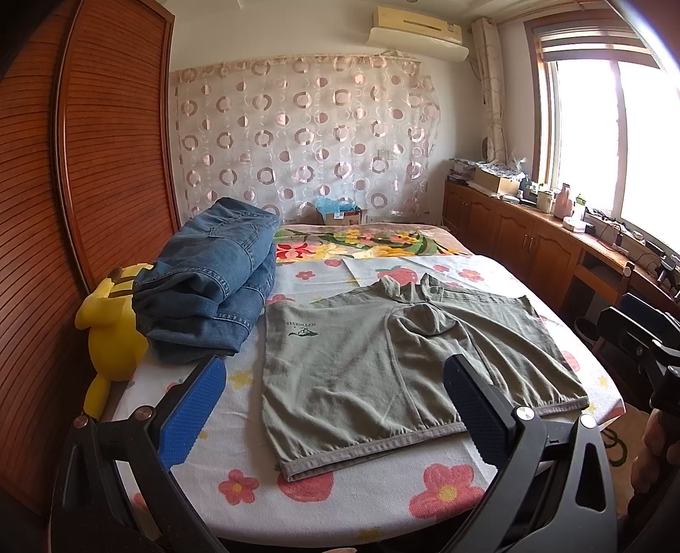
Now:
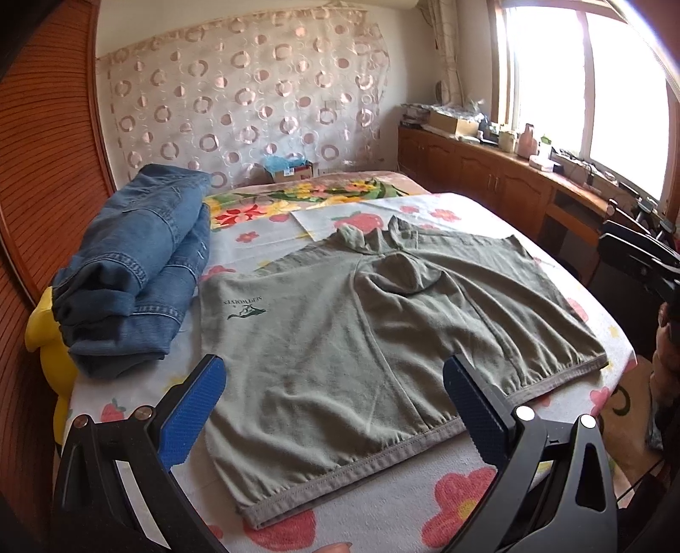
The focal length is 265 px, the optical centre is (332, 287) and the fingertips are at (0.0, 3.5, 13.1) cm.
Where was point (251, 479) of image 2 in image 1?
[294, 443]
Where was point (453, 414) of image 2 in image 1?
[445, 421]
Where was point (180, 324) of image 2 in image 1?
[249, 333]
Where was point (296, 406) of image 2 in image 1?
[335, 400]
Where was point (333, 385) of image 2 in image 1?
[362, 390]
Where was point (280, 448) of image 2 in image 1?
[319, 425]
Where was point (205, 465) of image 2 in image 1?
[258, 433]
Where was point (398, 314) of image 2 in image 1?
[417, 348]
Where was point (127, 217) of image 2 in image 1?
[215, 243]
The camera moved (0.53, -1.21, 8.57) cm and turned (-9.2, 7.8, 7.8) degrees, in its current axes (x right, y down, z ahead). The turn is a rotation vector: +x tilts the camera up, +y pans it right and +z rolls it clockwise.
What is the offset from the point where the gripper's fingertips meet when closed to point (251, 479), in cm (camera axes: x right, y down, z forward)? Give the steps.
Same point in image 1: (294, 443)
Lens distortion: too large to triangulate
Depth ~ 12.7 cm
Right of the camera ~ -5.1 cm
Down from the camera ~ 12.0 cm
Offset = (right, down, depth) - fingertips = (-5.1, 12.0, 12.7) - (0.0, 3.5, 13.1) = (-5.1, 8.5, -0.4) cm
Between the fingers? no
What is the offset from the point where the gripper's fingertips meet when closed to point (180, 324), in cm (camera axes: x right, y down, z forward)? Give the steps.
Same point in image 1: (249, 333)
Lens distortion: too large to triangulate
Depth ~ 22.6 cm
Right of the camera ~ -14.9 cm
Down from the camera ~ 3.7 cm
Offset = (right, down, depth) - fingertips = (-14.9, 3.7, 22.6) - (0.0, 3.5, 13.1) = (-14.9, 0.2, 9.5) cm
Between the fingers? no
